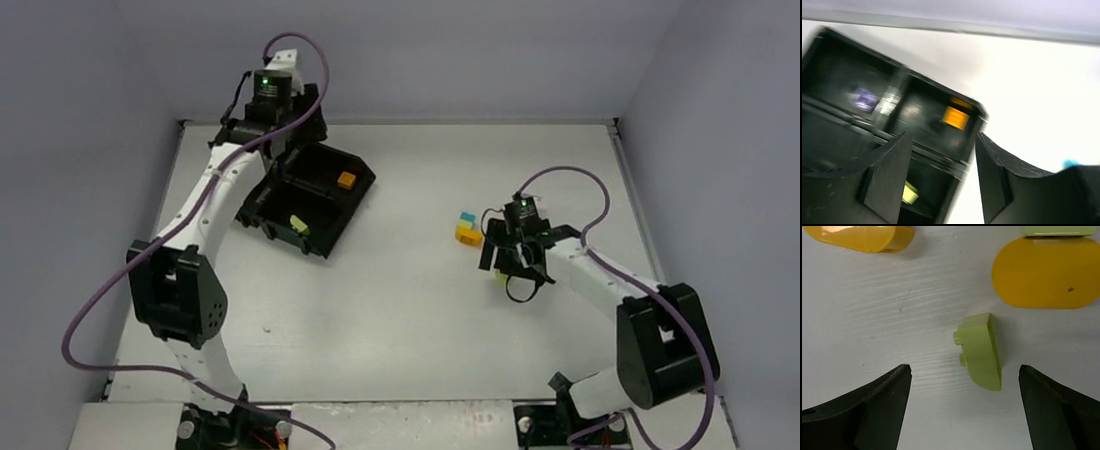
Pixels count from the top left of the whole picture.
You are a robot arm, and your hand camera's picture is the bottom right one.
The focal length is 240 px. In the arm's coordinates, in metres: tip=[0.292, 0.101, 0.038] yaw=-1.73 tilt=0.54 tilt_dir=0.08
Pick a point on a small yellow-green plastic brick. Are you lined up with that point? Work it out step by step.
Small yellow-green plastic brick: at (981, 351)
Spot straight below the gripper: (965, 366)
Gap right in the picture: about 0.010 m
Gap up in the picture: about 0.011 m
Picture right, in the arm's axes = (cos(yaw), sin(yaw)) = (cos(-1.73), sin(-1.73)) = (-0.159, -0.987)
Picture up, in the arm's axes = (-sin(yaw), cos(yaw)) = (0.987, -0.159)
Move = gap right * picture right + gap up * picture up = 0.010 * (-0.159, -0.987) + 0.011 * (0.987, -0.159) = (0.009, -0.012) m
Target = tip + move = (0.292, 0.101) + (0.009, -0.012) = (0.301, 0.089) m
Length of the move = sqrt(0.009^2 + (-0.012)^2) = 0.015 m
Lined up (within 0.02 m)? 0.015 < 0.02, so yes
